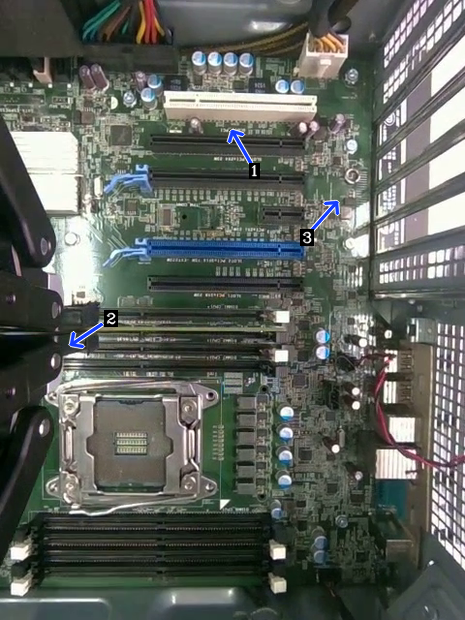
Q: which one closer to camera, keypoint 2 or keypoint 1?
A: keypoint 2
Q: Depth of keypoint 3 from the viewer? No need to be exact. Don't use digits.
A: twenty-three centimetres
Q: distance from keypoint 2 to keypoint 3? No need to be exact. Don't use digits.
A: eighteen centimetres
